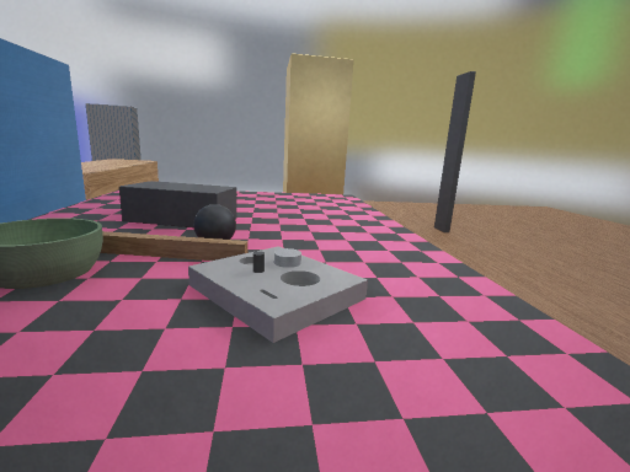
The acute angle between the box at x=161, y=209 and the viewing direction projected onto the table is 83 deg.
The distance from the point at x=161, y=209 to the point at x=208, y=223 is 0.16 m.
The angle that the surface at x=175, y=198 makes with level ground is 90 deg.
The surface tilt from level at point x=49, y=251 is 87 deg.
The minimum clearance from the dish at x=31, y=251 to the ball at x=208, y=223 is 0.11 m.
